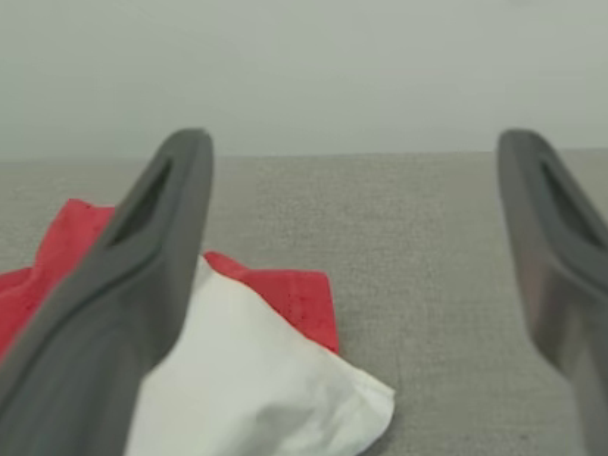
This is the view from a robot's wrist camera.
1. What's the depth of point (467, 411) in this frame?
300 millimetres
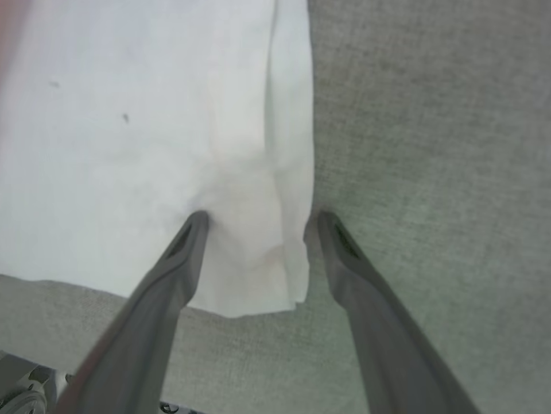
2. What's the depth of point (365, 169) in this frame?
103 millimetres
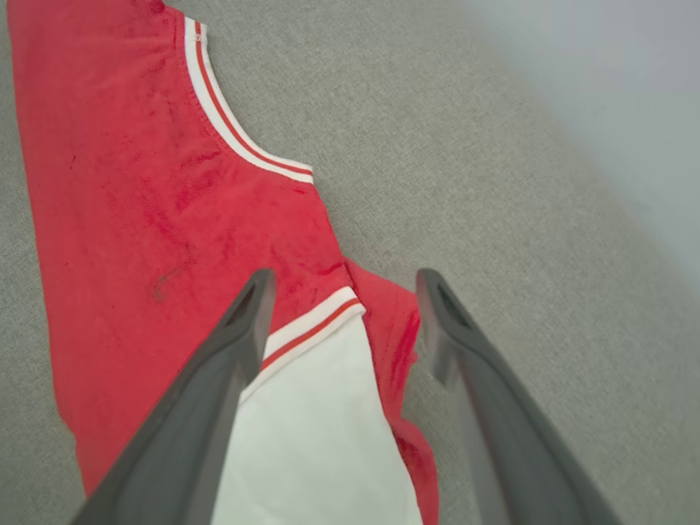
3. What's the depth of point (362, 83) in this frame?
273 millimetres
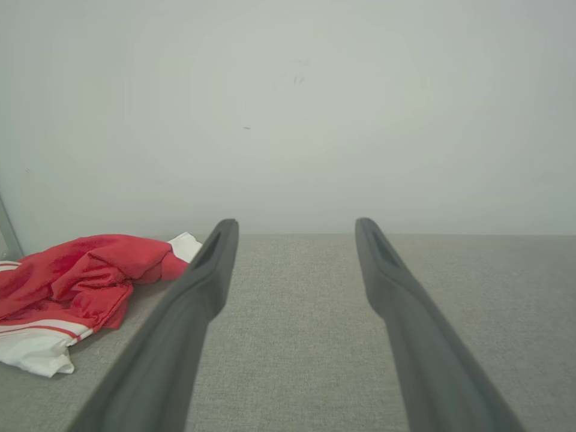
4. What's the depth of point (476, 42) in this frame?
515 millimetres
